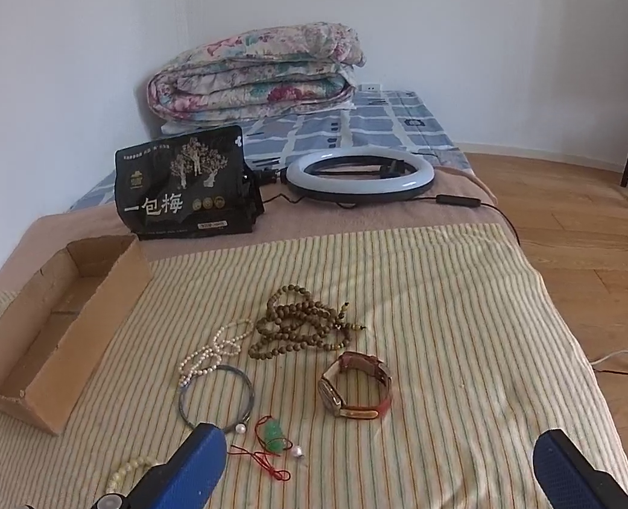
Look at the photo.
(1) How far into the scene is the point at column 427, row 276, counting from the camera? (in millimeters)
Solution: 399 millimeters
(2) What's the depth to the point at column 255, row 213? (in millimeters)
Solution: 560 millimeters
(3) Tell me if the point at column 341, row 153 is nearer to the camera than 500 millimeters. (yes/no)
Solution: no
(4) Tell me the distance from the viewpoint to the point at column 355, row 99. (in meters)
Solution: 1.402 meters
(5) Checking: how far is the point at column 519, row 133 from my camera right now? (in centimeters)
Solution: 161.0 centimeters
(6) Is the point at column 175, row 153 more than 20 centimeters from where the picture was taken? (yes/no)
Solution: yes
